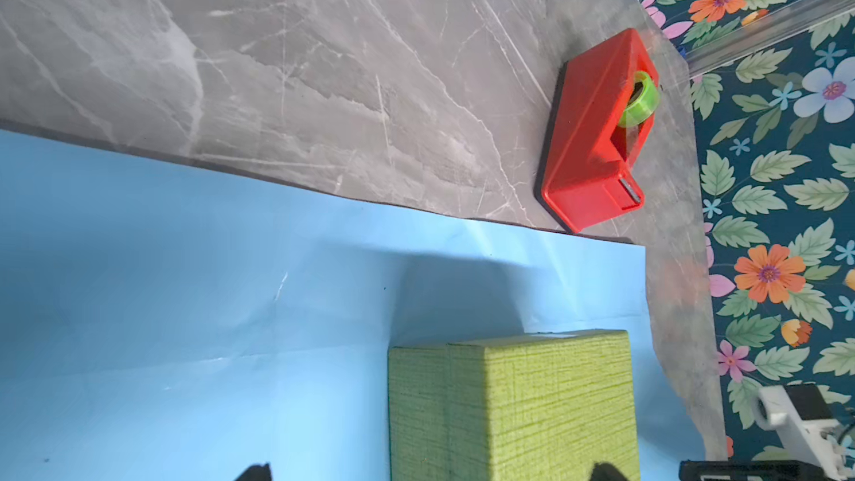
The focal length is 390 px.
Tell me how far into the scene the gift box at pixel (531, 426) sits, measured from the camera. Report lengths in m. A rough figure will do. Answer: ~0.17 metres.
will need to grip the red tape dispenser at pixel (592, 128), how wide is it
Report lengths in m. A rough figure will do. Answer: ~0.08 metres.
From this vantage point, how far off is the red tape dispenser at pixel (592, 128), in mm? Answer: ~310 millimetres.
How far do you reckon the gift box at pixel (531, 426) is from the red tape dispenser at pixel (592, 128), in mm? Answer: ~237 millimetres.
